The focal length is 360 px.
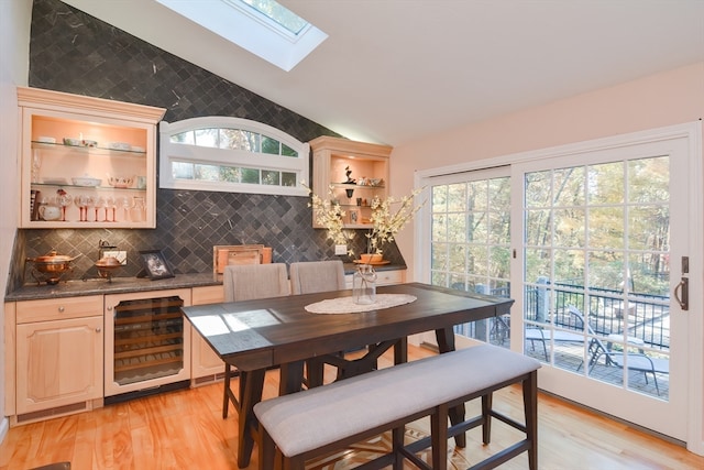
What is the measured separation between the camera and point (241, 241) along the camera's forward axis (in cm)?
367

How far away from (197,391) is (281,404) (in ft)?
5.89

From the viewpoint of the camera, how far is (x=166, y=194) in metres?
3.31

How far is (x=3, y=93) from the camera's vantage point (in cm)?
218

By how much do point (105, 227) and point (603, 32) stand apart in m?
3.70

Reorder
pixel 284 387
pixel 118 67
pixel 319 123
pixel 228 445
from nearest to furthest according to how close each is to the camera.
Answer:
pixel 284 387 < pixel 228 445 < pixel 118 67 < pixel 319 123

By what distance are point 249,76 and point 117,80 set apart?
113cm

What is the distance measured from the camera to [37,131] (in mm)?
2770

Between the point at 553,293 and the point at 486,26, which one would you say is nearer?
the point at 486,26

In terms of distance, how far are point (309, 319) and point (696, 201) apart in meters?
2.33

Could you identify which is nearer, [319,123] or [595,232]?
[595,232]

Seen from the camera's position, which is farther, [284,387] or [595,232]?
[595,232]

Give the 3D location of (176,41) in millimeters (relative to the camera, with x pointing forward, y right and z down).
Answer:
(3146, -1548, -1708)

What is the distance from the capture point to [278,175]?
3.93 metres

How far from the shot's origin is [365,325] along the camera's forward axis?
174 cm

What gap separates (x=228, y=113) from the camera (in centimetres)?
363

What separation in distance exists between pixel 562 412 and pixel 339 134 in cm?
345

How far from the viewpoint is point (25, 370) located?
2.32 metres

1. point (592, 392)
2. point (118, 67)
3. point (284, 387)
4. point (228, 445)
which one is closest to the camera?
point (284, 387)

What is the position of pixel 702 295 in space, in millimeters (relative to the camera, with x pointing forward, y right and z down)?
(2082, 2045, 353)

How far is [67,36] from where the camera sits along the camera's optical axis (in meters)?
2.95

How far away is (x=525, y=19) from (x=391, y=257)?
9.14 feet

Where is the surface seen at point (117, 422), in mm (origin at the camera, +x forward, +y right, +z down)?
(2410, -1587, 1264)
